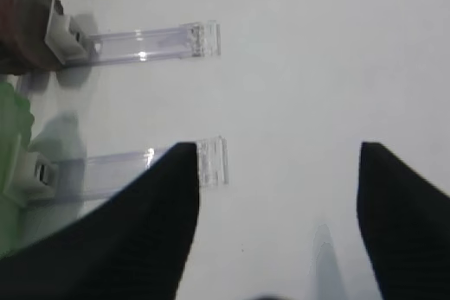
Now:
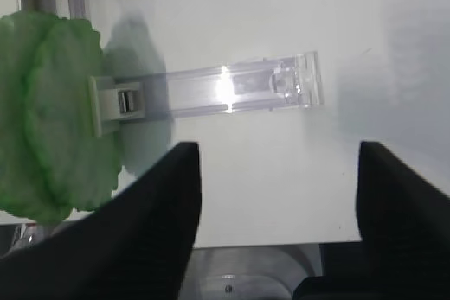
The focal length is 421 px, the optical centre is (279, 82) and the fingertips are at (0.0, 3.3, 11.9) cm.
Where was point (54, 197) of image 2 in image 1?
out of view
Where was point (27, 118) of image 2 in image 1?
out of view
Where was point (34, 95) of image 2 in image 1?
out of view
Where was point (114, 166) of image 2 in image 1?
[10, 244]
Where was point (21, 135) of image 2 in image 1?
out of view
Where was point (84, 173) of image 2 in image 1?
out of view
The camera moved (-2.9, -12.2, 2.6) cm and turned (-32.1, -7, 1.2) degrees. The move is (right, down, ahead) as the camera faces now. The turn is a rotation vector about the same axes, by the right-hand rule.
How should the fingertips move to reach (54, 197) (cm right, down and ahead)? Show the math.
Match in image 1: out of view, so can't triangulate
Depth ≈ 21.9 cm
Right of the camera ≈ -11.5 cm
Down from the camera ≈ 5.9 cm
Offset = (right, down, depth) - fingertips = (-11.5, 5.9, 21.9) - (0.0, 3.3, 11.9) = (-11.5, 2.6, 10.0) cm
Is that point where the fingertips would close? no
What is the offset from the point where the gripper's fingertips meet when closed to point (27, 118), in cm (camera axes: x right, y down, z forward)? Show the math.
Match in image 1: out of view, so can't triangulate
Depth ≈ 20.4 cm
Right of the camera = (x - centre x) * depth / focal length = (27 - 279) * 20.4 / 421 = -12.2 cm
Down from the camera = (y - centre y) * depth / focal length = (118 - 82) * 20.4 / 421 = 1.7 cm
Offset = (right, down, depth) - fingertips = (-12.2, 1.7, 20.4) - (0.0, 3.3, 11.9) = (-12.2, -1.6, 8.5) cm
Is that point where the fingertips would close? no
